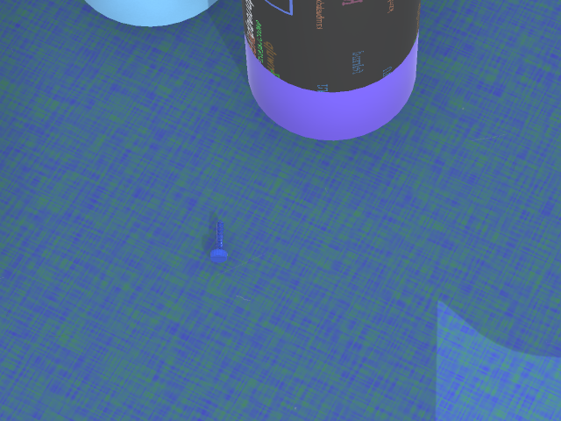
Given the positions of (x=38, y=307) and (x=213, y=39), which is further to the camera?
(x=213, y=39)

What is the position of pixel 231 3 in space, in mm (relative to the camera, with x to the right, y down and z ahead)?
(-22, -95, 866)

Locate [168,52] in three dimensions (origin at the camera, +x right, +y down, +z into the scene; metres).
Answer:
(-0.051, -0.072, 0.854)

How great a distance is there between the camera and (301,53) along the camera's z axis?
2.532 feet

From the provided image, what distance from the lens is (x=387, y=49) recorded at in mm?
780

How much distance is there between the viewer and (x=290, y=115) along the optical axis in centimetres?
82.0

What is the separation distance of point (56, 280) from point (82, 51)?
0.380ft

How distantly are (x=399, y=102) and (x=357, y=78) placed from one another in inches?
1.79

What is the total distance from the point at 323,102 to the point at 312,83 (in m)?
0.014

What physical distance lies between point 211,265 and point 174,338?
37 millimetres

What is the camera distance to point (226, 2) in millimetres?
866

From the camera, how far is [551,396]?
76.9 centimetres

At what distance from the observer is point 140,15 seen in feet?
2.777

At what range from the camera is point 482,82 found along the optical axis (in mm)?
842

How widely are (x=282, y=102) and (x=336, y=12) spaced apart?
8.1 cm

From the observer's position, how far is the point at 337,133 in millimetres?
825

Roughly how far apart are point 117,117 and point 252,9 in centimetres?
10.0

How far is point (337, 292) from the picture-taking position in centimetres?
79.4

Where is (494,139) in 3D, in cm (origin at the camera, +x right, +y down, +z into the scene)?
(9.4, -3.1, 82.8)
